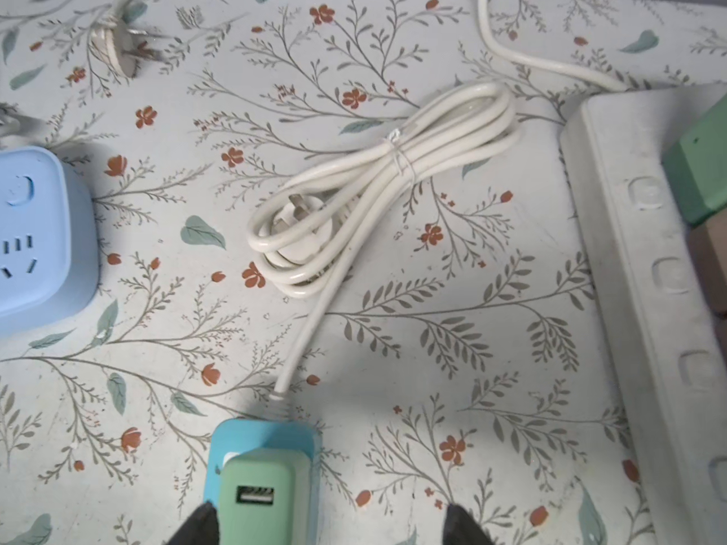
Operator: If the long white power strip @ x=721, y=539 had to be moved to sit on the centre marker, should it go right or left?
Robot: left
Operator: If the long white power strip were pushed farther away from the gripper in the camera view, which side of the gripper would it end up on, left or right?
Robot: right
